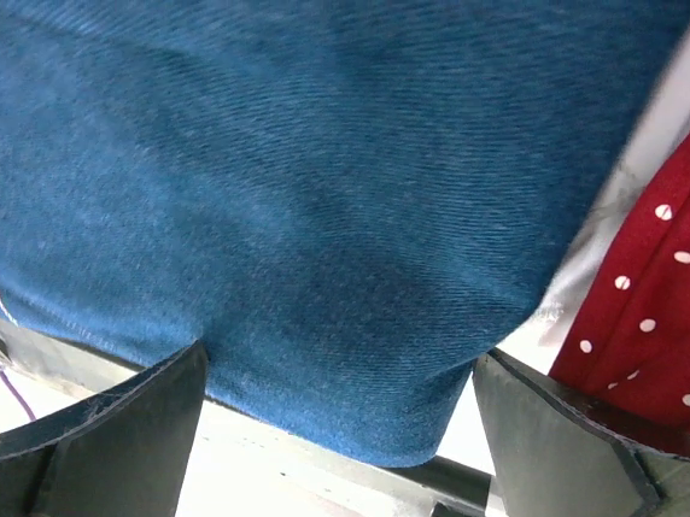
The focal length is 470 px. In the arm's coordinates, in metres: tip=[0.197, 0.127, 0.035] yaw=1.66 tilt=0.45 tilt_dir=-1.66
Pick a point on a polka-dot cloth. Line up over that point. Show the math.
Polka-dot cloth: at (648, 348)
Where the gripper would land: (337, 356)
Error right in the picture ~ 0.074 m
Error up in the picture ~ 0.041 m
Picture right, in the arm's axes = (cos(yaw), sin(yaw)) = (cos(1.66), sin(1.66)) = (-0.089, 0.996)
Picture up, in the arm's axes = (-sin(yaw), cos(yaw)) = (-0.996, -0.089)
Move = error right * picture right + error up * picture up = 0.074 * (-0.089, 0.996) + 0.041 * (-0.996, -0.089) = (-0.047, 0.070) m
Goal = tip + move = (0.197, 0.127) + (-0.047, 0.070) = (0.150, 0.197) m
Distance to move = sqrt((-0.047)**2 + 0.070**2) = 0.084 m
Lined up already (within 0.02 m)? 0.084 >= 0.02, so no
